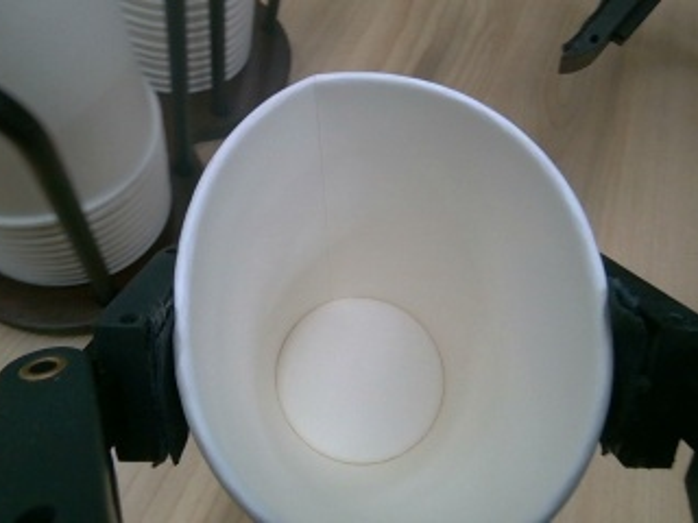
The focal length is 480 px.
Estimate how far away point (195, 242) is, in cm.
7.0
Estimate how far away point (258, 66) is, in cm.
24.0
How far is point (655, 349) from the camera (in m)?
0.062
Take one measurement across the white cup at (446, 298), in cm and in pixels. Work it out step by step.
Actual size ≈ 6.3 cm
Opposite edges: (175, 298), (605, 298)
Size in pixels = 605 - 175 = 430 px
